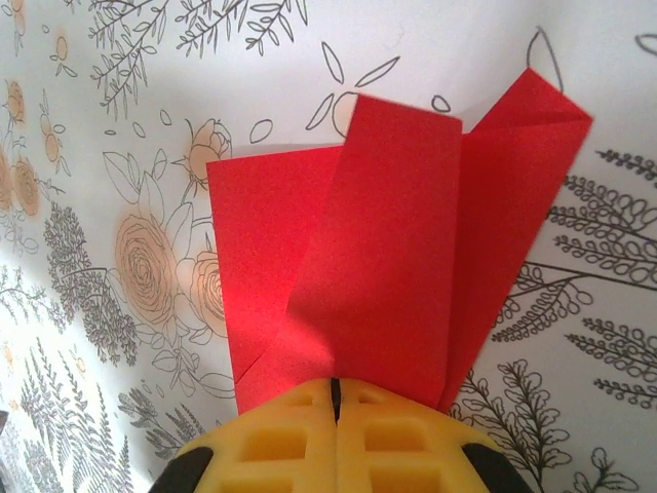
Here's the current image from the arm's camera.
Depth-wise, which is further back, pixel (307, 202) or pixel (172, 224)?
pixel (172, 224)

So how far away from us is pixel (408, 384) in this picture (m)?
0.082 m

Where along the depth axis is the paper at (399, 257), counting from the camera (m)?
0.076 m

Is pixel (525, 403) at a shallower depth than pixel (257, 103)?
yes

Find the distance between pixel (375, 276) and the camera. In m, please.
0.079 m

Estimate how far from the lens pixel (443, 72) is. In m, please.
0.068 m

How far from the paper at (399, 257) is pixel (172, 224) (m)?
0.080 m

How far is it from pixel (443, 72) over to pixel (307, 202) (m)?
0.037 m

